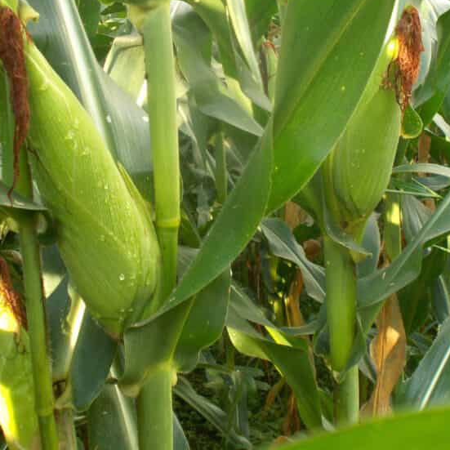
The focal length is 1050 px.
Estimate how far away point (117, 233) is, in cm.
88.5
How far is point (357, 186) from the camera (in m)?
1.067
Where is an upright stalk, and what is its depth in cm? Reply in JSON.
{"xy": [164, 133], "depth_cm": 93.6}
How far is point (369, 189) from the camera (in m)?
1.069
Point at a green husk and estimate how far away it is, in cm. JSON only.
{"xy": [91, 202], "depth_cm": 87.2}
